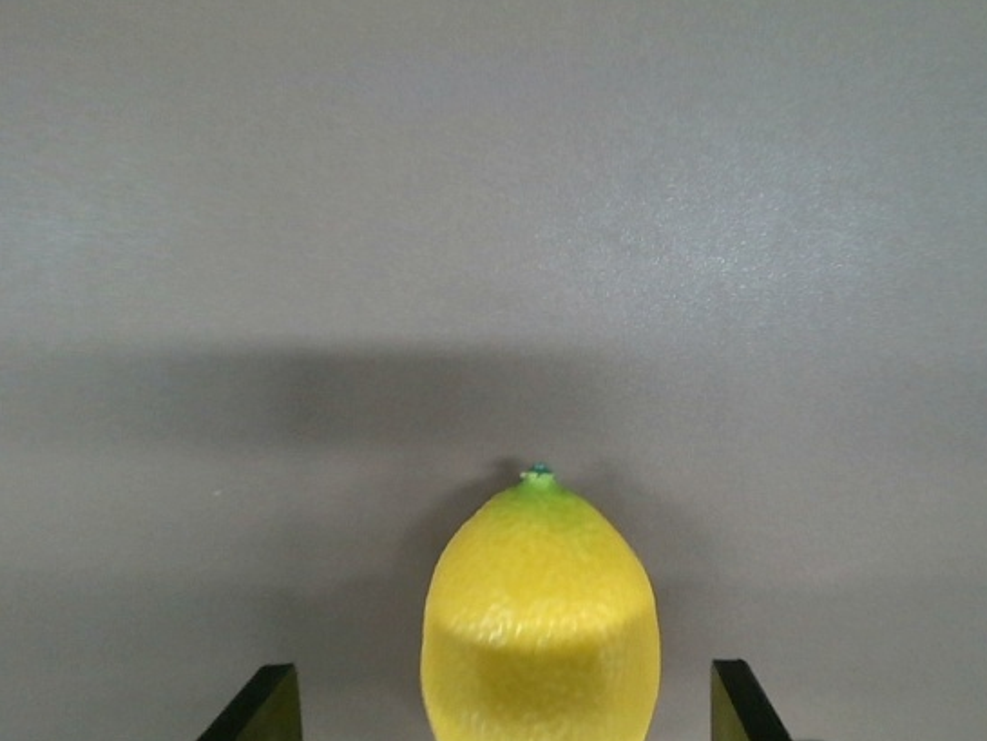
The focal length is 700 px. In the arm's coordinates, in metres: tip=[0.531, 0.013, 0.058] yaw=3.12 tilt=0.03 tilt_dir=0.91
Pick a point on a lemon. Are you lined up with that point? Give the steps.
Lemon: pixel (542, 642)
Where the gripper would land: (507, 672)
Offset right in the picture ~ 0.009 m
Offset up in the picture ~ 0.012 m
Picture right, in the arm's axes = (cos(yaw), sin(yaw)) = (cos(3.12), sin(3.12)) = (-1.000, 0.022)
Picture up, in the arm's axes = (-sin(yaw), cos(yaw)) = (-0.022, -1.000)
Move = offset right * picture right + offset up * picture up = 0.009 * (-1.000, 0.022) + 0.012 * (-0.022, -1.000) = (-0.009, -0.012) m
New position = tip + move = (0.531, 0.013) + (-0.009, -0.012) = (0.522, 0.001) m
Distance to move = sqrt((-0.009)**2 + (-0.012)**2) = 0.015 m
Lined up (within 0.02 m)? 0.015 < 0.02, so yes
